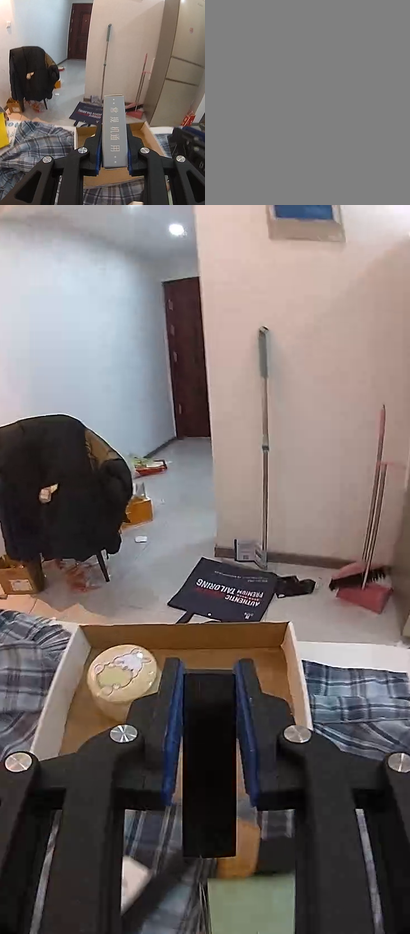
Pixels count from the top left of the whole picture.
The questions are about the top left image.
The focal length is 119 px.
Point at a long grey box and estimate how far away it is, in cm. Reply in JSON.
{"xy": [114, 131], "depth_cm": 9.1}
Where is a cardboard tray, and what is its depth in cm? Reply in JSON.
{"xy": [152, 137], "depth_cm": 35.3}
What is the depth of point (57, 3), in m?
2.130
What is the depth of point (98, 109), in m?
1.711
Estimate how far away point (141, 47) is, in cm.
147.0
